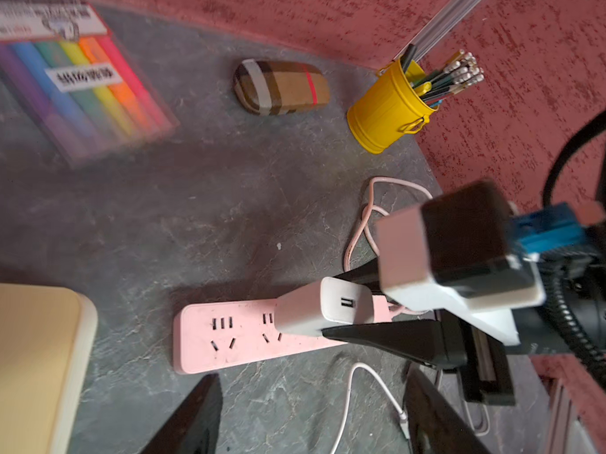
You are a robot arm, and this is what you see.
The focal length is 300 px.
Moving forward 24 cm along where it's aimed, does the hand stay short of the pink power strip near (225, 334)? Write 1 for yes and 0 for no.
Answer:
0
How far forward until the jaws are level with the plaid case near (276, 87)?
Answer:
That'd be 33.6 cm.
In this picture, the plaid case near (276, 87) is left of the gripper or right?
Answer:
Left, judging by the image.
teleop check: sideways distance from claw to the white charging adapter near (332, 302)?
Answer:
That's 1.2 cm to the right.
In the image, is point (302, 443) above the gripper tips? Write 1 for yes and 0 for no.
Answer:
0.
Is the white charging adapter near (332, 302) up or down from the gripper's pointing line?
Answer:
Move the gripper down.
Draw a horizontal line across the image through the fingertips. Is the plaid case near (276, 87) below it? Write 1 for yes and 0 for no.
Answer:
0.
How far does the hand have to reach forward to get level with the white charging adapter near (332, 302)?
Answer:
That'd be 8.1 cm.
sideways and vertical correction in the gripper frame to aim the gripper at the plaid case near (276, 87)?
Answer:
In the tool frame, pointing the fingers straight at the plaid case near (276, 87) calls for a shift of 4.5 cm to the left and 5.5 cm up.
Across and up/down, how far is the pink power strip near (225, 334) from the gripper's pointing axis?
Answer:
Move the gripper 6.5 cm to the left and 8.7 cm down.
